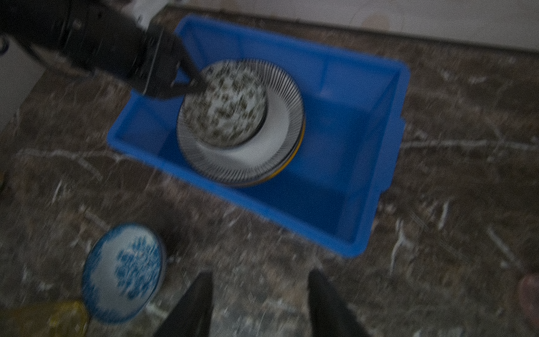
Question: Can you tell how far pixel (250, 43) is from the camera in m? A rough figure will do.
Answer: 0.33 m

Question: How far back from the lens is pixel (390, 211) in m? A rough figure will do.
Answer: 0.31 m

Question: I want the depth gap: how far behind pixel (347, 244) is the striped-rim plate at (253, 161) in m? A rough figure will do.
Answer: 0.10 m

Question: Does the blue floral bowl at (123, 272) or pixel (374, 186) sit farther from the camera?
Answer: the blue floral bowl at (123, 272)

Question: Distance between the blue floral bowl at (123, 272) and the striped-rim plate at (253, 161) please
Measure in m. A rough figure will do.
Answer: 0.26 m

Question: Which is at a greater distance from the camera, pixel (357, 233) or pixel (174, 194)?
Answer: pixel (174, 194)

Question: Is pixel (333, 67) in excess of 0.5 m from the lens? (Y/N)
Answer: N

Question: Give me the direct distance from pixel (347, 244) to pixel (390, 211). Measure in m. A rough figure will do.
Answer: 0.14 m

